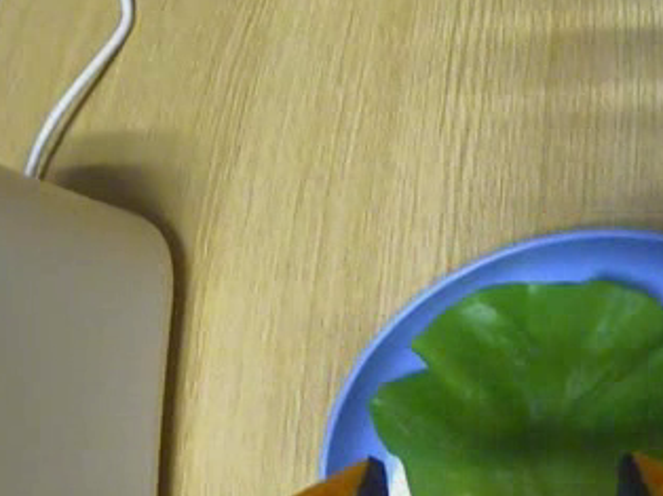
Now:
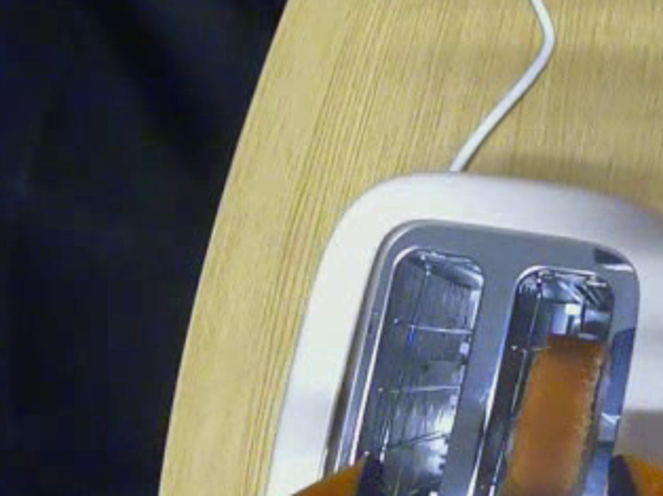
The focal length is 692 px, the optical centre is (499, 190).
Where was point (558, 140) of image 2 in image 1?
[118, 115]
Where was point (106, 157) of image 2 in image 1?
out of view
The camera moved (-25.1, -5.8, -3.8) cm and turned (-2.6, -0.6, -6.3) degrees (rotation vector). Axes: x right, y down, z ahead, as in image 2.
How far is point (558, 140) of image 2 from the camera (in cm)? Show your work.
Same point in image 1: (118, 115)
Lens distortion: too large to triangulate
Depth by eye ≈ 40.3 cm
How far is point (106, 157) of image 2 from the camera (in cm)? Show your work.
Same point in image 1: out of view, so can't triangulate
Depth by eye ≈ 66.4 cm
